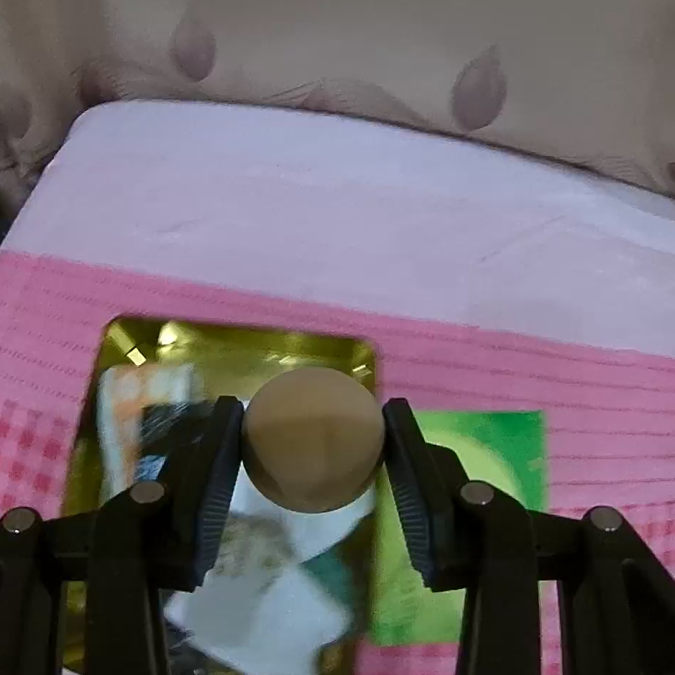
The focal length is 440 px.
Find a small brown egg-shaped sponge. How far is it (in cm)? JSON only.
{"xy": [312, 428], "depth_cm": 10.7}
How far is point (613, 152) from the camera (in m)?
0.375
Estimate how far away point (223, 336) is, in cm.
27.1
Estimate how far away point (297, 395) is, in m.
0.111
